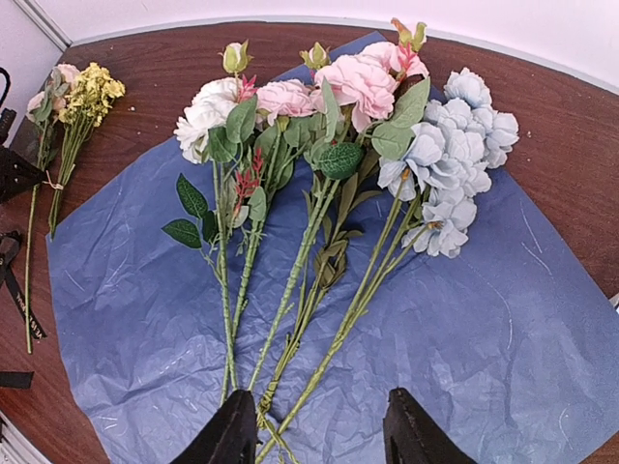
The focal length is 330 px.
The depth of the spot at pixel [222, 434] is 7 cm.
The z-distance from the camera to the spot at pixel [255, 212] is 30 cm.
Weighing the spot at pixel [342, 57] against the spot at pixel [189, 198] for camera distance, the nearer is the spot at pixel [342, 57].
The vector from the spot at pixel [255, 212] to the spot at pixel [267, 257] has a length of 4 cm.
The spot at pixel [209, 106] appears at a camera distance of 28 cm.
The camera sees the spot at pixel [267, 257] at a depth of 31 cm.
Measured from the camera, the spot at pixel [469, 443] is 23 cm away.
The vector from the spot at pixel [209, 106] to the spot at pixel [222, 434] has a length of 28 cm.
